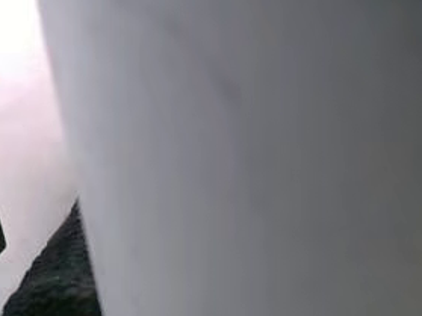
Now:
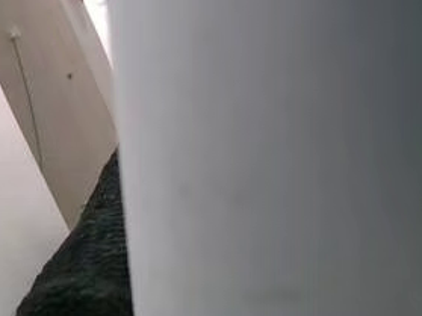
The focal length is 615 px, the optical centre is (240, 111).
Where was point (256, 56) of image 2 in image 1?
out of view
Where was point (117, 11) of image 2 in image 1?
moved
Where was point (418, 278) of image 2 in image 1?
out of view
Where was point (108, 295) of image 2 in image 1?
on the gripper
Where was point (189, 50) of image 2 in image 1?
out of view
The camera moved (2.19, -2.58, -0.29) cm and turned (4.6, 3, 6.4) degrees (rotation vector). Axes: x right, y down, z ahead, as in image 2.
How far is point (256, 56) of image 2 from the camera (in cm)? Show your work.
Same point in image 1: out of view, so can't triangulate
Depth ≈ 4.6 cm
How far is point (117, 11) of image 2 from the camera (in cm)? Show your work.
Same point in image 1: it moved, so can't triangulate
Depth ≈ 5.3 cm
